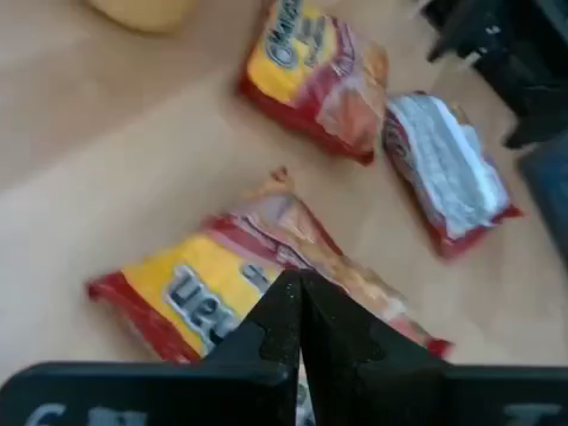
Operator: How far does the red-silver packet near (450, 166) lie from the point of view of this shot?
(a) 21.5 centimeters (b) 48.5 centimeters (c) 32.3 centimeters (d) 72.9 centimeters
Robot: (c)
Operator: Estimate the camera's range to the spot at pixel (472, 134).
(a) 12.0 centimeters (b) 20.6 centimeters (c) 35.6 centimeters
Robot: (c)
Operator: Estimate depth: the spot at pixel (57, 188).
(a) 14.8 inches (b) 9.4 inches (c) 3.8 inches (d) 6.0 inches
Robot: (d)
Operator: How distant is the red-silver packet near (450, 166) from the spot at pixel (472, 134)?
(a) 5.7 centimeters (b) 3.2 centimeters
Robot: (a)
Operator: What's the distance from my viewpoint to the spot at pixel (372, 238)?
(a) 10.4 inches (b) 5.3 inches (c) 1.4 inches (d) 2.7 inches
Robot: (a)
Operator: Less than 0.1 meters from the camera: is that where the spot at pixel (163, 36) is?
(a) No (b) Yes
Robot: (a)
